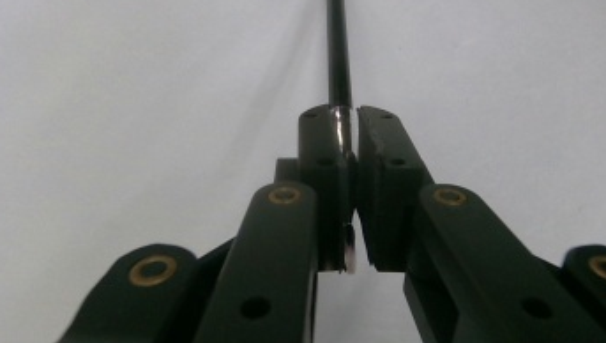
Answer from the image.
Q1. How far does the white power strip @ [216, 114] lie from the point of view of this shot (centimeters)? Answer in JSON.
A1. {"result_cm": null}

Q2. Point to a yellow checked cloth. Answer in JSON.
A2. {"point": null}

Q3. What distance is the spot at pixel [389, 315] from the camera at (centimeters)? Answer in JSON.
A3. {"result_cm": 14.9}

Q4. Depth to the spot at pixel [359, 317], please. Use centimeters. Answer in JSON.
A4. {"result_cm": 14.8}

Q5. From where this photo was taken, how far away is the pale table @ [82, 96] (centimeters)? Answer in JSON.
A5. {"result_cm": 16.0}

